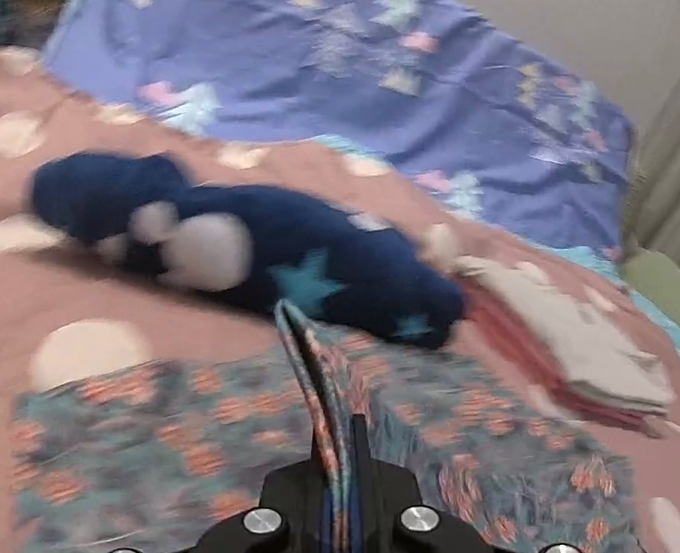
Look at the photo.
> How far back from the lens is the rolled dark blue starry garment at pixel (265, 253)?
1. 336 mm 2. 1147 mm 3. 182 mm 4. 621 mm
1
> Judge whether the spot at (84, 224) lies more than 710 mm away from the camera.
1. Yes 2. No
2
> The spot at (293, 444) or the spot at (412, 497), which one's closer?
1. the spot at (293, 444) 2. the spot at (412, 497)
2
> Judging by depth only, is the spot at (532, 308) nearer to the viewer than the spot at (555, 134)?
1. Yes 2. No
1
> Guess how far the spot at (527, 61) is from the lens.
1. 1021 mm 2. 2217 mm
1
